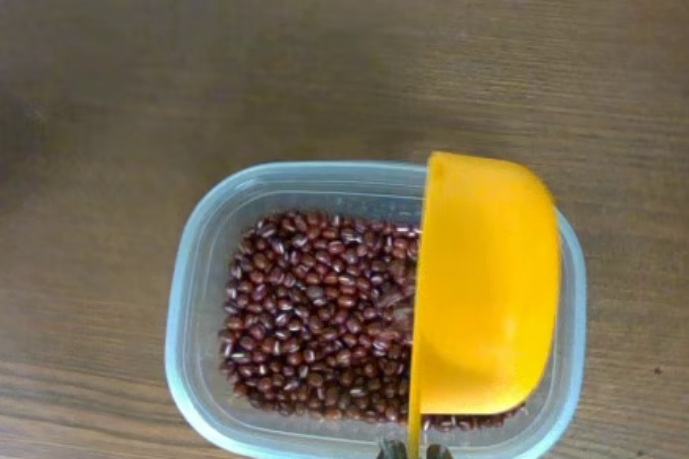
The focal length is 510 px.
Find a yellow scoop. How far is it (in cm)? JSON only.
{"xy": [486, 275], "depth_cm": 10.7}
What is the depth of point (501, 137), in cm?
28.3
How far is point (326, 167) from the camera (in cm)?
20.6
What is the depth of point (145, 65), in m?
0.29
